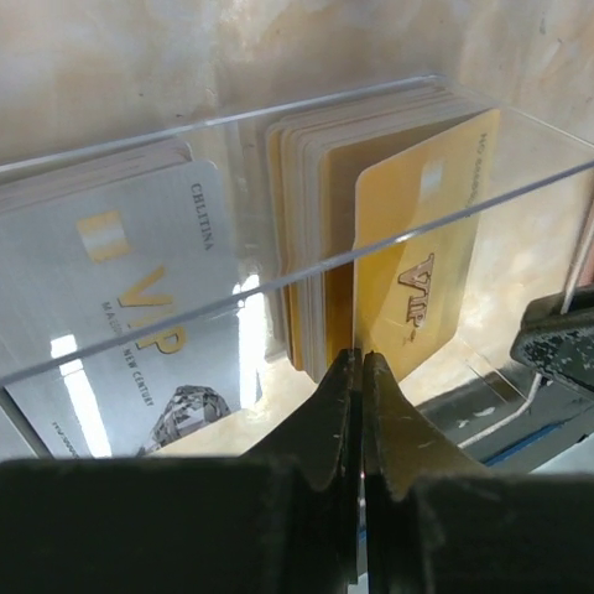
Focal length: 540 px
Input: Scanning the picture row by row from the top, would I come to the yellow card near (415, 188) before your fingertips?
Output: yes
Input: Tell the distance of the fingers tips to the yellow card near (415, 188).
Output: 5.1 cm
